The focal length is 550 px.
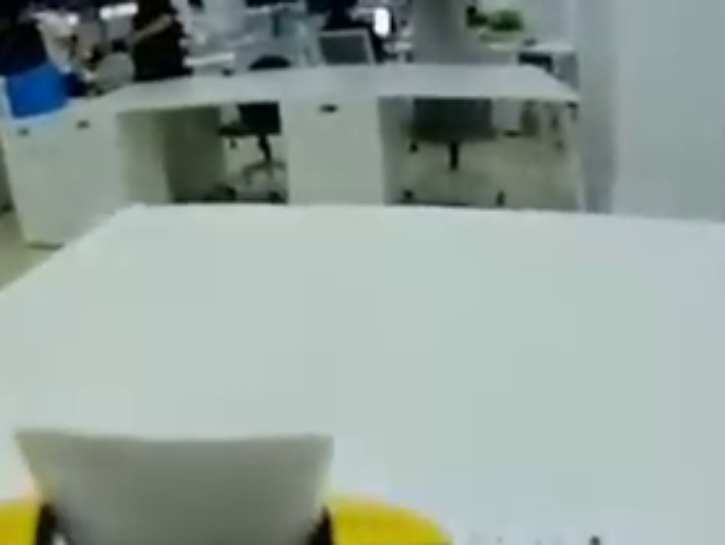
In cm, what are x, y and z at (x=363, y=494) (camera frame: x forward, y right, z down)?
(34.6, 0.8, 14.6)

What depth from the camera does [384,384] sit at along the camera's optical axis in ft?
1.480

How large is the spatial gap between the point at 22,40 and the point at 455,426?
3.741 metres

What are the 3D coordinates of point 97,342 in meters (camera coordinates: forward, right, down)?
(0.505, -0.265, 0.074)

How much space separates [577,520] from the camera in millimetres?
315

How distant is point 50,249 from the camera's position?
8.415 ft

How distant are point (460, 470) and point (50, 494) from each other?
0.320 meters

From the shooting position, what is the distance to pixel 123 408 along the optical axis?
0.418m

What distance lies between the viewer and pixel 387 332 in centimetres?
52.5

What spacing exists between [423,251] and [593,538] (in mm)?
437

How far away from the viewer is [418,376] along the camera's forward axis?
18.12 inches

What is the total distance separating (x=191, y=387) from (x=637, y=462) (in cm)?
37.4

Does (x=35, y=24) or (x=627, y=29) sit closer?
(x=627, y=29)

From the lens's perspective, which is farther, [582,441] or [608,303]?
[608,303]

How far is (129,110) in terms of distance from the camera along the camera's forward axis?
86.92 inches

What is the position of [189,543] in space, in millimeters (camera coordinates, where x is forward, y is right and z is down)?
(89, -29, 51)

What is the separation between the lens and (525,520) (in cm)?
31.9

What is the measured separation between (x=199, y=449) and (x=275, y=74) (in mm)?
2892

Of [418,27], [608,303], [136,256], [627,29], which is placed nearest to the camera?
[608,303]

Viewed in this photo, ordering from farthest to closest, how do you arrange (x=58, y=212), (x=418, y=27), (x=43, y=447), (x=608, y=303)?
(x=418, y=27), (x=58, y=212), (x=608, y=303), (x=43, y=447)

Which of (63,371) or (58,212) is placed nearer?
(63,371)

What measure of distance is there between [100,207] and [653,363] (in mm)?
2481

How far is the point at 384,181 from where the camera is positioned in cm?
214.1
